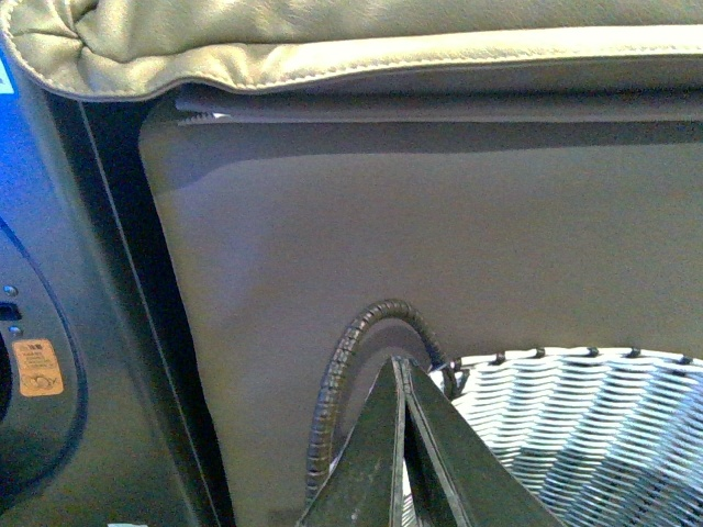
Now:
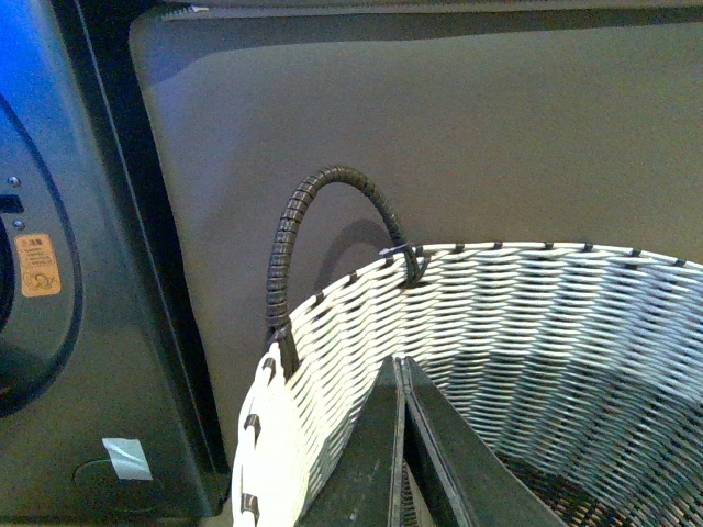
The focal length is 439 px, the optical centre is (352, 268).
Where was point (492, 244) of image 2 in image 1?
[534, 352]
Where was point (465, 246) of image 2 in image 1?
[506, 356]
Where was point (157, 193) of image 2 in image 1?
[168, 293]
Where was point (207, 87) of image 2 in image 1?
[225, 197]
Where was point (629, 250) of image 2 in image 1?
[680, 357]
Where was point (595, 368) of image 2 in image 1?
[632, 466]
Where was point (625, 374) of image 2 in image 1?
[664, 476]
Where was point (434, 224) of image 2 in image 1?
[470, 330]
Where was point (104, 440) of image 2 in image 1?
[110, 525]
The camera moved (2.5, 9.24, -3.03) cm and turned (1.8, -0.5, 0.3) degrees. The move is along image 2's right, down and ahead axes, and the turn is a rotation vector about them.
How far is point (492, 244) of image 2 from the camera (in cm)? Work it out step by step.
Same point in image 1: (534, 352)
Lens distortion: small
Without the rotation = (534, 352) rotated by (-1.8, 0.5, -0.3) degrees = (540, 366)
Disparity in y = 366 − 244 = 122 px
Pixels from centre = 366 − 268 = 98 px
Depth = (focal length × move down − pixels from centre × move ahead) ÷ disparity = (439 × 9.24 − 98 × (-3.03)) ÷ 122 = (4056.36 − (-296.94)) ÷ 122 = 4353.3 ÷ 122 = 35.7 cm
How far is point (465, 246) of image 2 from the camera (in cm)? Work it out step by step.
Same point in image 1: (506, 356)
Lens distortion: small
Without the rotation = (506, 356) rotated by (-1.8, 0.5, -0.3) degrees = (512, 370)
Disparity in y = 370 − 246 = 124 px
Pixels from centre = 370 − 268 = 102 px
Depth = (focal length × move down − pixels from centre × move ahead) ÷ disparity = (439 × 9.24 − 102 × (-3.03)) ÷ 124 = (4056.36 − (-309.06)) ÷ 124 = 4365.42 ÷ 124 = 35.2 cm
